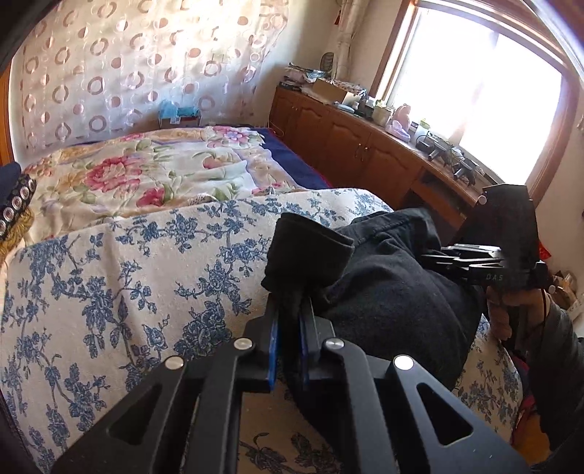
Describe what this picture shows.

A dark piece of fabric is held up above a bed with a blue floral cover, with black gripper fingers in the foreground, another hand-held device at the right, and a cluttered wooden cabinet beside a bright window.

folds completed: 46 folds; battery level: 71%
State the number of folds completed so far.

46 folds

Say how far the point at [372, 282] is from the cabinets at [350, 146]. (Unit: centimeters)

137.3 cm

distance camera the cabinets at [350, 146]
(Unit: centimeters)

131.8 cm

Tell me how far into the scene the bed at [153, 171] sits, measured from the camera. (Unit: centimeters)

69.8 cm

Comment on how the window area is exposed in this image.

The window is overexposed, appearing as a bright white area with no detail outside.

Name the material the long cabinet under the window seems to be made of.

Brown wood

